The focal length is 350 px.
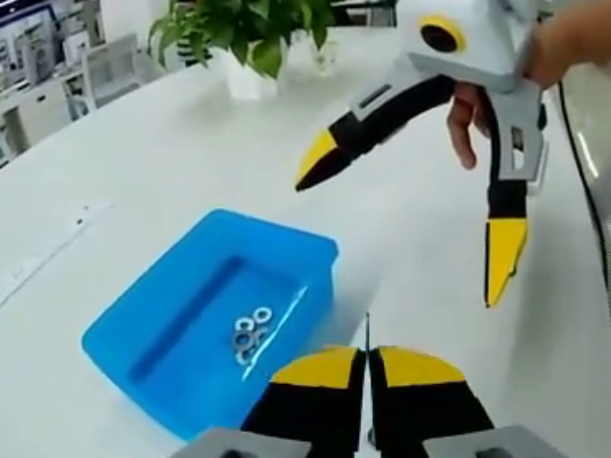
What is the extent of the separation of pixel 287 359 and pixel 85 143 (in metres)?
0.710

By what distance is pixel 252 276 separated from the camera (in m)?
0.303

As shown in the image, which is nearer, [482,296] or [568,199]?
[482,296]

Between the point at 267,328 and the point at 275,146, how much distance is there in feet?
1.050

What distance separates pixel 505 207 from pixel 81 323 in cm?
35.7

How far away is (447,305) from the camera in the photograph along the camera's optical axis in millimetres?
252

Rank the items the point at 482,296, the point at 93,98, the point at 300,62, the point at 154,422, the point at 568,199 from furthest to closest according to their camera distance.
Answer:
the point at 93,98 > the point at 300,62 > the point at 568,199 > the point at 482,296 > the point at 154,422

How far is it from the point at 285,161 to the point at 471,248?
272 mm

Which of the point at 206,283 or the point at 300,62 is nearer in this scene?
the point at 206,283

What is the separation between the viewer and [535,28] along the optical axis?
0.166 metres

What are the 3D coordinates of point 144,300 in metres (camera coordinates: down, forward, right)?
(0.056, 0.244, -0.124)

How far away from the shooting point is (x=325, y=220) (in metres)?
0.357

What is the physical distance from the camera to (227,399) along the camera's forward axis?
0.214 meters

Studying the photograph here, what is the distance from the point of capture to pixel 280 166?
1.505 feet

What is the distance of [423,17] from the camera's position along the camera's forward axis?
153 mm

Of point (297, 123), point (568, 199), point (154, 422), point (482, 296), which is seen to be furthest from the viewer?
point (297, 123)

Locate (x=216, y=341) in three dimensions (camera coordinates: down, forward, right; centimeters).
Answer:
(8.6, 25.4, -7.0)

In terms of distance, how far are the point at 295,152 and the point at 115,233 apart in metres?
0.268

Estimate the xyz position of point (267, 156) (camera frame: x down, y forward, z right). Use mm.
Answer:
(-101, 486, -55)

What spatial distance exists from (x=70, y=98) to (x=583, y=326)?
282.7 cm

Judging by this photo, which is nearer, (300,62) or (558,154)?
(558,154)

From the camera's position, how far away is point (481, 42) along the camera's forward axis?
144mm

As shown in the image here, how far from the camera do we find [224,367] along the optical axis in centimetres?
23.4
